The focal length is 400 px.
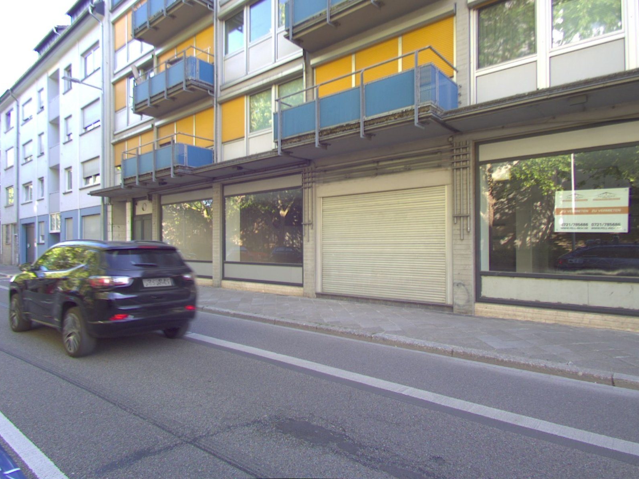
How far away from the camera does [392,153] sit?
29.9 ft

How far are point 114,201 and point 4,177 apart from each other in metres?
19.9

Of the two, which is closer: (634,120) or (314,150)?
(634,120)

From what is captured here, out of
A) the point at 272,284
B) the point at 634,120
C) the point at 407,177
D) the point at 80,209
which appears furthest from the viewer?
the point at 80,209

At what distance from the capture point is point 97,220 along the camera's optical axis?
1917cm

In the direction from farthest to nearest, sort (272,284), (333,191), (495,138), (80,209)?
(80,209)
(272,284)
(333,191)
(495,138)

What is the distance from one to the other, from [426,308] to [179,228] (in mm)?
11193

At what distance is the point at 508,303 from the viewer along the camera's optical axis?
770 cm

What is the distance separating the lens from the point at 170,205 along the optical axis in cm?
1500

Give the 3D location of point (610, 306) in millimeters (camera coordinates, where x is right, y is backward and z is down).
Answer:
(4709, -6768, 1057)

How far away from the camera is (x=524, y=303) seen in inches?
296

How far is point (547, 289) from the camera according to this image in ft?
24.0

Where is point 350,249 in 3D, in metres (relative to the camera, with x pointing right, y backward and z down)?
(0.74, -9.86, 0.23)

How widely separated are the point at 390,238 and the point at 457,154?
2255 millimetres

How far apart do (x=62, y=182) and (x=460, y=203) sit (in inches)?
889

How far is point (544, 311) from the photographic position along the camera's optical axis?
7313 millimetres

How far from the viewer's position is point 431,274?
8.60 m

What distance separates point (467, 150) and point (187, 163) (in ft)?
27.2

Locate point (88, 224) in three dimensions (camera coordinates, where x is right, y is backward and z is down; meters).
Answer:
(-11.92, -19.86, -0.76)

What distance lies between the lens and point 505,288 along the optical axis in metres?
7.75

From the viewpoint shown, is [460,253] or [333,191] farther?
[333,191]

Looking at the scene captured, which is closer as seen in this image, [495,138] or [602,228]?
[602,228]

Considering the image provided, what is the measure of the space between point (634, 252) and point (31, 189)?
114 ft
